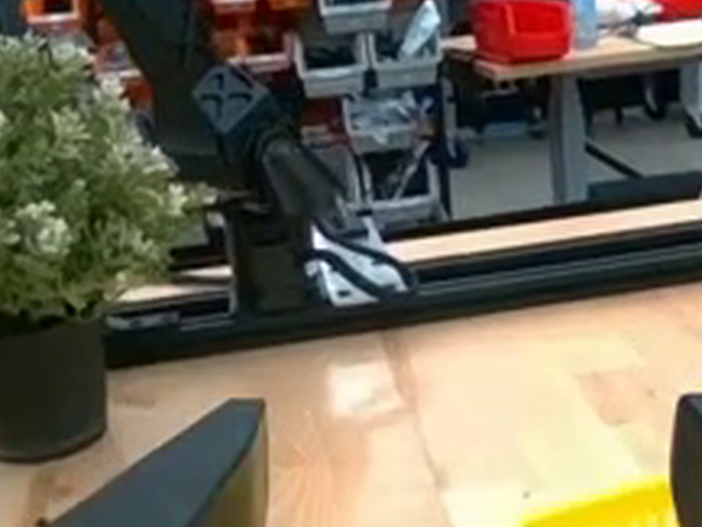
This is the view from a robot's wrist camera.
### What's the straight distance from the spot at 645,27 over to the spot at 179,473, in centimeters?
Approx. 259.8 centimeters.

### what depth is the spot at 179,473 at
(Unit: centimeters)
Approx. 8.5 centimeters.

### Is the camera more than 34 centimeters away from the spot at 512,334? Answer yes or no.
Yes.

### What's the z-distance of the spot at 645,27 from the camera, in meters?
Approx. 2.508 meters.

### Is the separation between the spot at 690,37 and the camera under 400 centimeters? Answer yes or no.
Yes.

